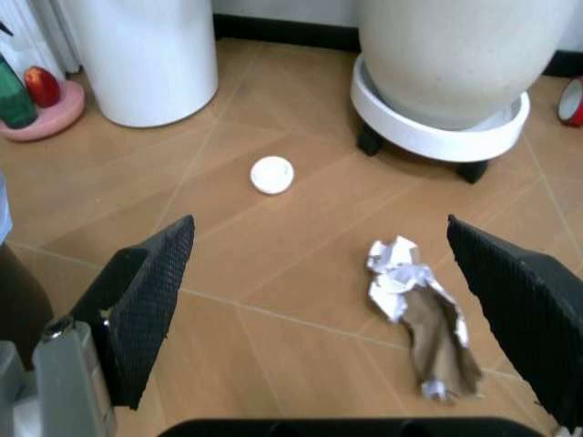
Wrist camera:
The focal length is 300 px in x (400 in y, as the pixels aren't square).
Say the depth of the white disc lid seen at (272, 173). 66.5 centimetres
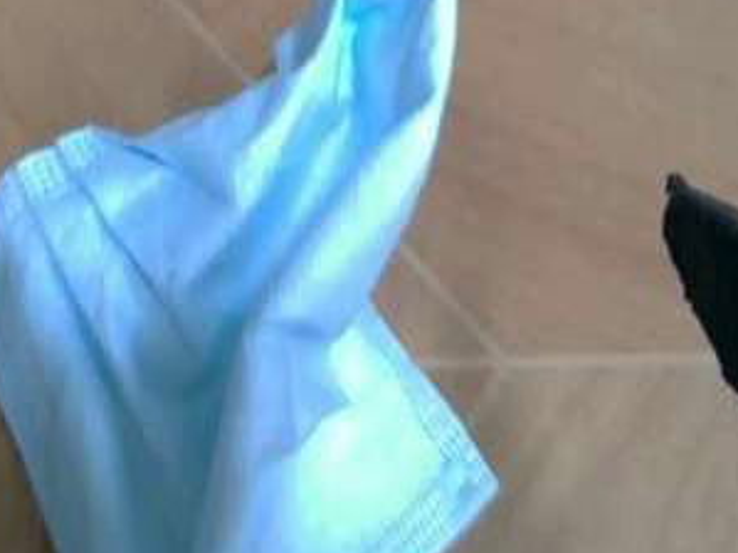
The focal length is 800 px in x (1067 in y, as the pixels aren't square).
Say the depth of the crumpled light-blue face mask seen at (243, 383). 16.4 centimetres
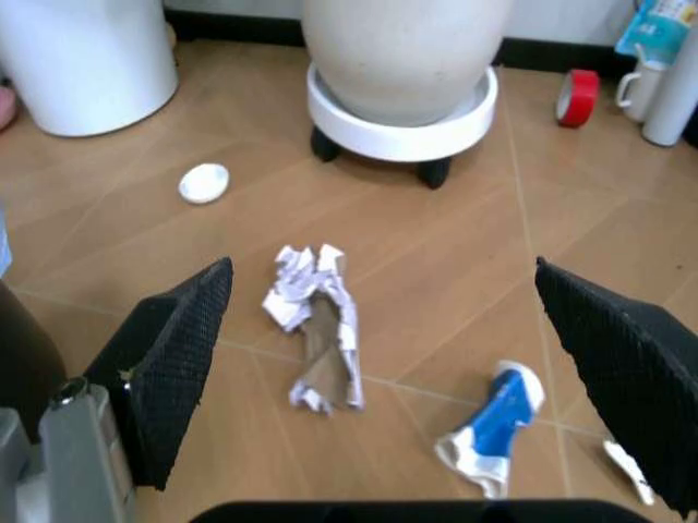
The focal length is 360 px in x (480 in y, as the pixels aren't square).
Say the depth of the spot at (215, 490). 40.3 centimetres
